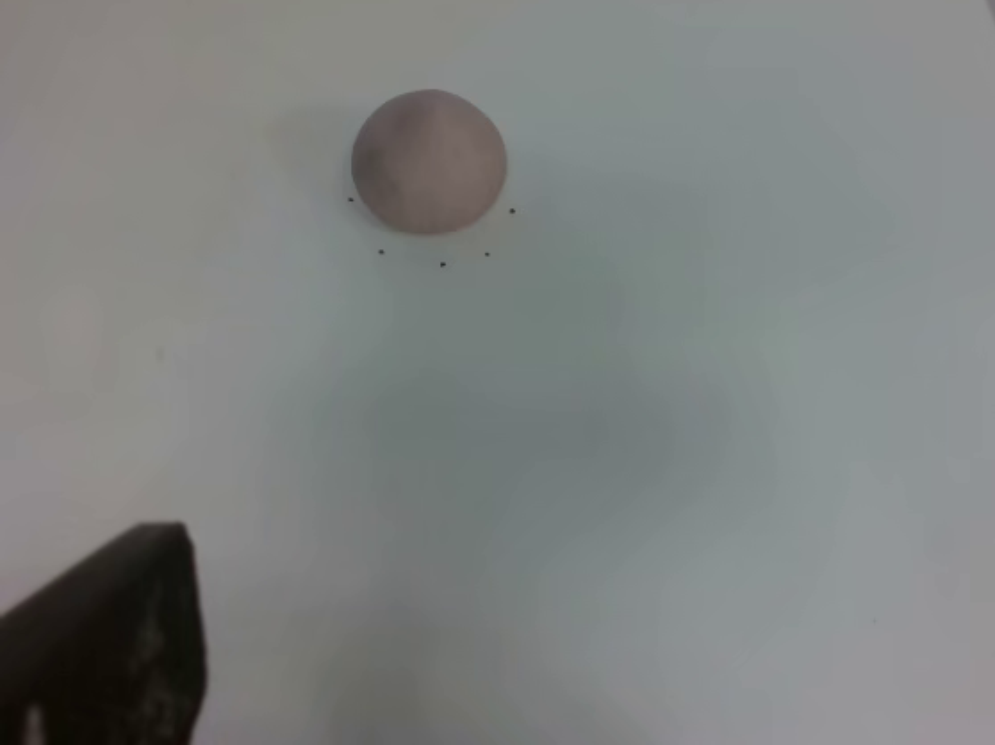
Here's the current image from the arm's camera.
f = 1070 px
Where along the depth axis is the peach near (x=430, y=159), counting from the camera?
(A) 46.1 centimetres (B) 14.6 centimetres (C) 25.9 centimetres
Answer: (A) 46.1 centimetres
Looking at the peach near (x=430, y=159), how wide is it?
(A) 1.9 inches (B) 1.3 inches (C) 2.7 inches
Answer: (C) 2.7 inches
